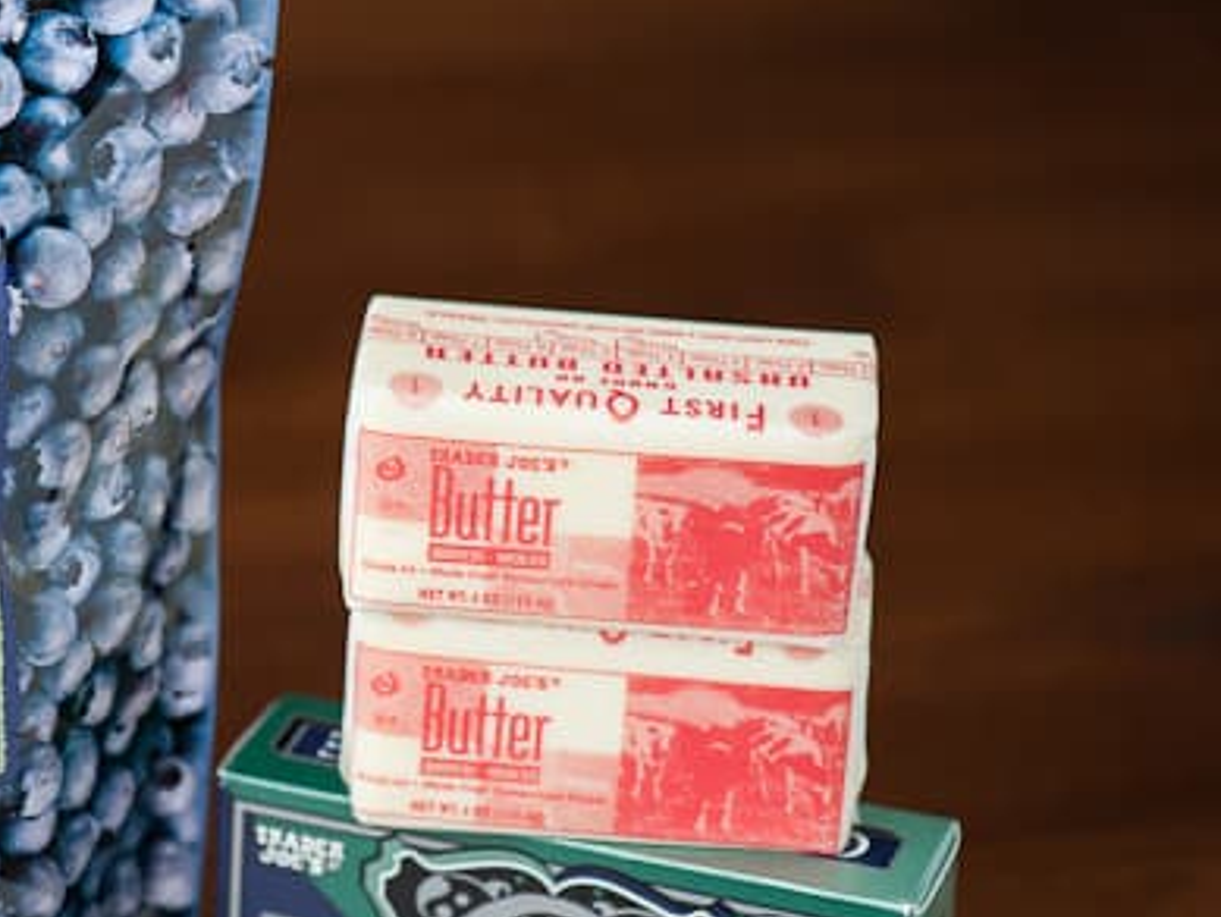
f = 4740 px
Taking its longest dimension, the red and white butter wrapper at [604, 472] measures about 3.3 inches.
